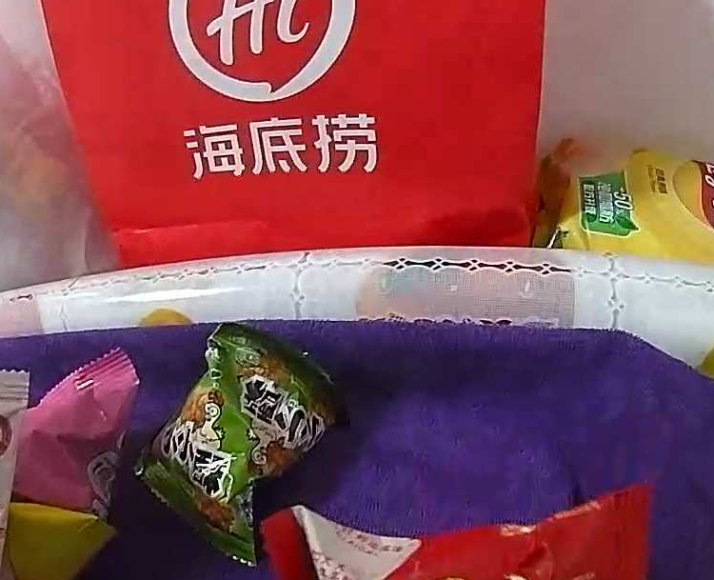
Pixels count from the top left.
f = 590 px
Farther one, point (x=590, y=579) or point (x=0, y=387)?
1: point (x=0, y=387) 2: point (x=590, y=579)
1
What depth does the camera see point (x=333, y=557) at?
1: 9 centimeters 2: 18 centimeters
1
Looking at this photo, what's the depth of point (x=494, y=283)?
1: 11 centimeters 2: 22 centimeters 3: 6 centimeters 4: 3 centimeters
2
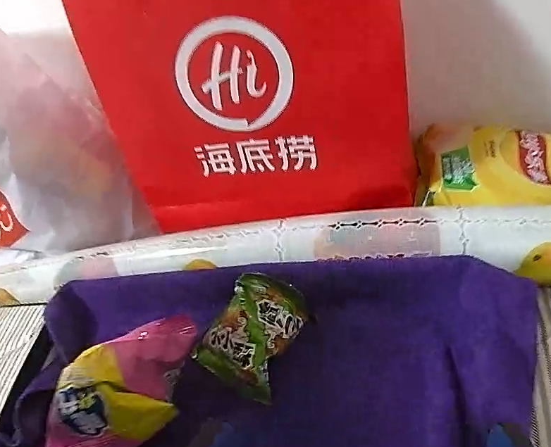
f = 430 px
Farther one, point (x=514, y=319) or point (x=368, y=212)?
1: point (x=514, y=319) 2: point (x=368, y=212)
2
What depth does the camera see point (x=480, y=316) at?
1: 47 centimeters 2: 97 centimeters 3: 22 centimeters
3
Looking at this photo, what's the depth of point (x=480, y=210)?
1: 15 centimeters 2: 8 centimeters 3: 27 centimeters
3
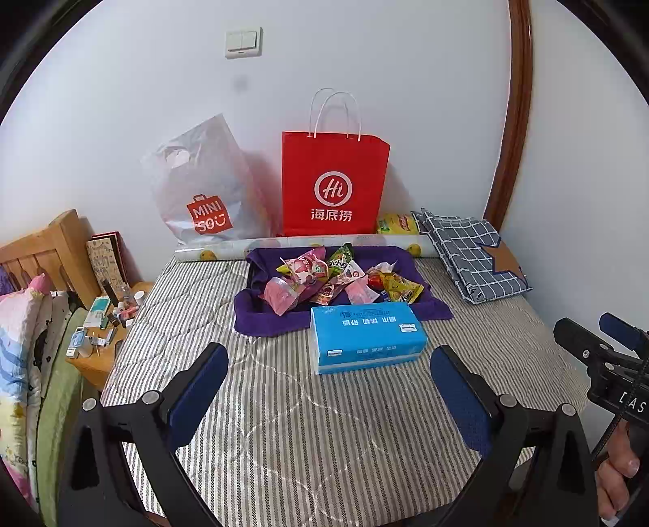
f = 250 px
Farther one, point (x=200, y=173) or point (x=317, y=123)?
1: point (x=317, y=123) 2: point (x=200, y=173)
1
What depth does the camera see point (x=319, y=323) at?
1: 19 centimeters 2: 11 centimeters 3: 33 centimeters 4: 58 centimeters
3
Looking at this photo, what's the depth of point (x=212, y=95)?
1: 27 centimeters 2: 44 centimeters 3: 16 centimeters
2
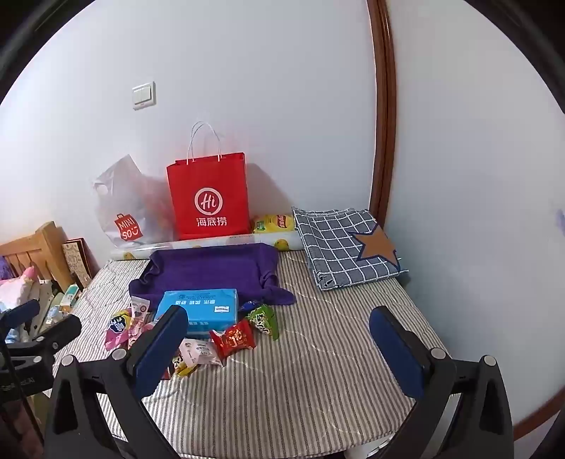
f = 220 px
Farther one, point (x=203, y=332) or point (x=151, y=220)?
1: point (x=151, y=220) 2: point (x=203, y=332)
1
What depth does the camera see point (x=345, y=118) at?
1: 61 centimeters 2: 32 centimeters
1
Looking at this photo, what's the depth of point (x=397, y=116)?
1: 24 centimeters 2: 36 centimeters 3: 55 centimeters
3
